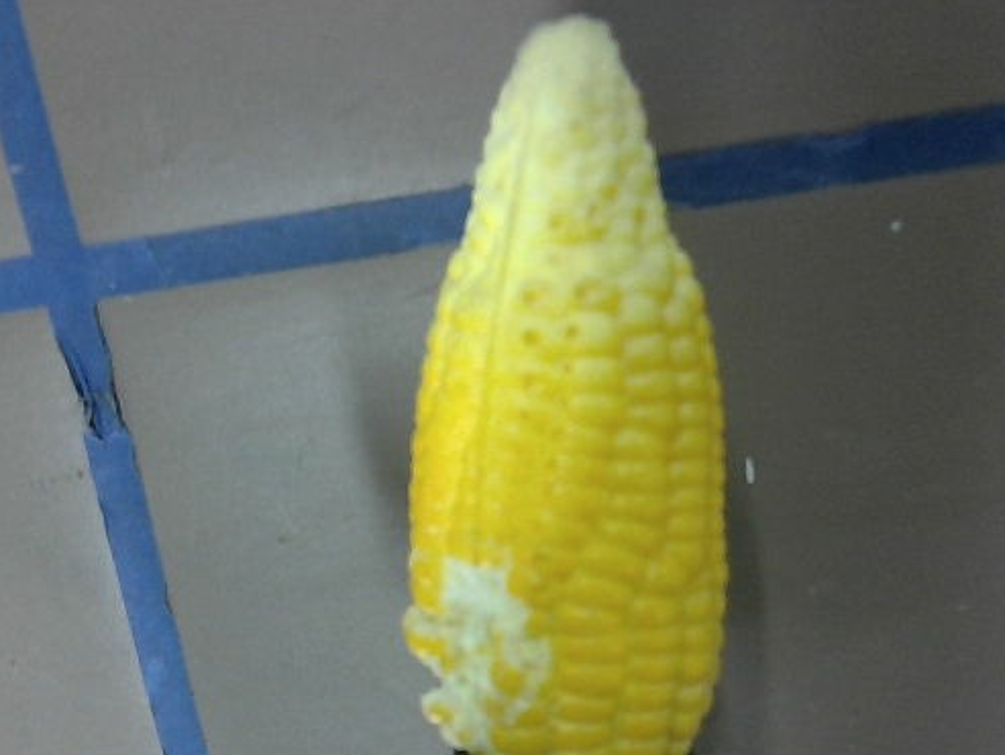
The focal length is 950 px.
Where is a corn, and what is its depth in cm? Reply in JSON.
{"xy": [571, 566], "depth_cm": 12.1}
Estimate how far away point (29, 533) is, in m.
0.198
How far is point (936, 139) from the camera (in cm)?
16.8
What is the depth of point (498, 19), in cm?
16.7
